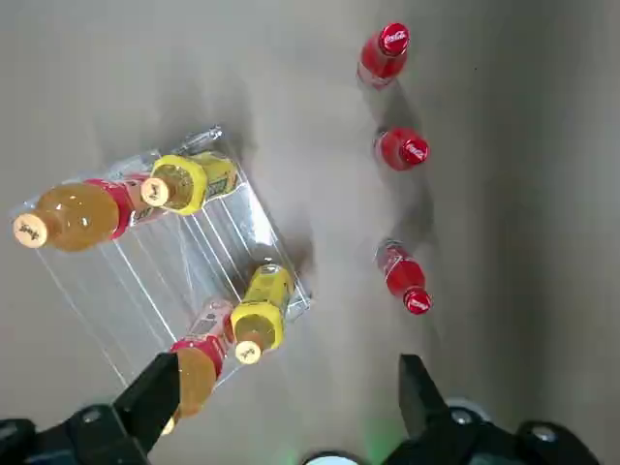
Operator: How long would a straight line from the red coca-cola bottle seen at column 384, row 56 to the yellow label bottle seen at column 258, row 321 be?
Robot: 31.9 cm
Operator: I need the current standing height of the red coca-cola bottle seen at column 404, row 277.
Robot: 18.6 cm
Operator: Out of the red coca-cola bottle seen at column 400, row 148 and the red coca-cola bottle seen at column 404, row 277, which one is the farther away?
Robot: the red coca-cola bottle seen at column 404, row 277
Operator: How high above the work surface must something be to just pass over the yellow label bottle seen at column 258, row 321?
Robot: 22.1 cm
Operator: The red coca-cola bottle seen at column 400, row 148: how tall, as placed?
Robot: 18.2 cm
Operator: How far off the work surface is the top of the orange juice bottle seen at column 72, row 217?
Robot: 29.7 cm
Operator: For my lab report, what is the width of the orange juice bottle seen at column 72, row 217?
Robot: 8.4 cm
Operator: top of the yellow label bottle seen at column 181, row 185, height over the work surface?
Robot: 22.0 cm
